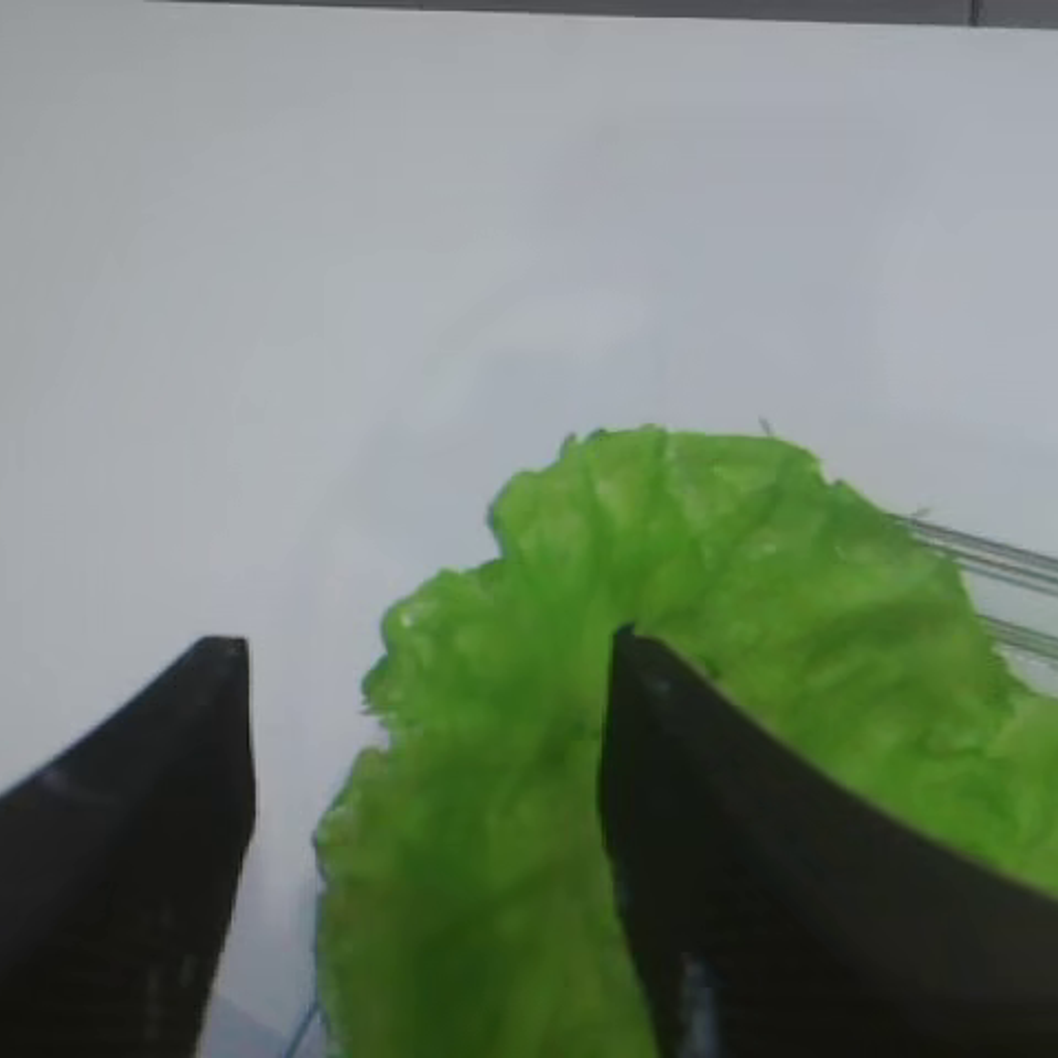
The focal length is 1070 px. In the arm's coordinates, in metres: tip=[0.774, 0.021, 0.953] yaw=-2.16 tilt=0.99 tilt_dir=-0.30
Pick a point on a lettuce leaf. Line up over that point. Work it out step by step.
Lettuce leaf: at (470, 942)
Spot straight below the gripper: (448, 735)
Gap right in the image ≈ -0.003 m
Gap up in the image ≈ -0.020 m
Image right, in the arm's axes = (cos(yaw), sin(yaw)) = (cos(-2.16), sin(-2.16)) = (-0.556, -0.831)
Image up, in the arm's axes = (-sin(yaw), cos(yaw)) = (0.831, -0.556)
Move = gap right * image right + gap up * image up = -0.003 * (-0.556, -0.831) + (-0.020) * (0.831, -0.556) = (-0.015, 0.014) m
Goal = tip + move = (0.774, 0.021) + (-0.015, 0.014) = (0.759, 0.035) m
Length of the move = sqrt((-0.015)^2 + 0.014^2) = 0.021 m
Lined up already (within 0.02 m)? 0.021 >= 0.02, so no
